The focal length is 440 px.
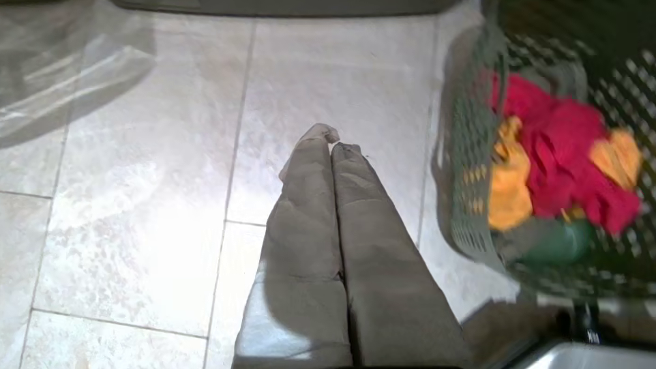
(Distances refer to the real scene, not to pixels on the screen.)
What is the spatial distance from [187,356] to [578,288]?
588 mm

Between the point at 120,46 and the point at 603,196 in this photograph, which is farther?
the point at 120,46

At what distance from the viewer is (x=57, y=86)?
795 mm

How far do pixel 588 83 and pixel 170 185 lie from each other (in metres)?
0.706

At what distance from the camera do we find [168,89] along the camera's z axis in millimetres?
794

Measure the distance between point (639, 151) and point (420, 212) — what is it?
311mm

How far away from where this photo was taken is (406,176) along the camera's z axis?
2.546ft

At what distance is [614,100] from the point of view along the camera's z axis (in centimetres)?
67.1

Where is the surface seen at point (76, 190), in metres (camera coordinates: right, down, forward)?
(-0.467, 0.012, 0.773)

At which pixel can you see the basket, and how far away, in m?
[602, 61], 0.672 m

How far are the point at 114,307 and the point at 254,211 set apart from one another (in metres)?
0.298

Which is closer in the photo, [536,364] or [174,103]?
[536,364]

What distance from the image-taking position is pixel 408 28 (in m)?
0.808

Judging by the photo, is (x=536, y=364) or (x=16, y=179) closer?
(x=536, y=364)

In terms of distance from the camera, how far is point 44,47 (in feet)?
2.633

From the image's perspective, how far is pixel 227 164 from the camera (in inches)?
30.68

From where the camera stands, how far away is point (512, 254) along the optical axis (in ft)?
2.169

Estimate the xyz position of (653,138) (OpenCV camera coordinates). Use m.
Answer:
(0.421, -0.061, 0.605)
